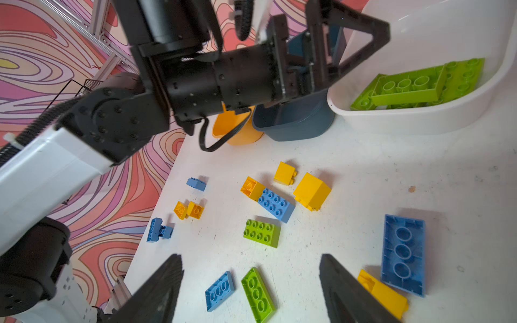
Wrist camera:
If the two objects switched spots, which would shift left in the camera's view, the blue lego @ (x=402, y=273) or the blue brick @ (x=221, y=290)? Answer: the blue lego
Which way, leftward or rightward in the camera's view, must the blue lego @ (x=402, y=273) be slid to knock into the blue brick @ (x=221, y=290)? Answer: leftward
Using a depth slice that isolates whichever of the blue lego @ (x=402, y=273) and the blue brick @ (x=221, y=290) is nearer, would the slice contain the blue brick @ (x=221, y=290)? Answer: no
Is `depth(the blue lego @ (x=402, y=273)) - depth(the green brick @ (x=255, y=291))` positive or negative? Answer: negative
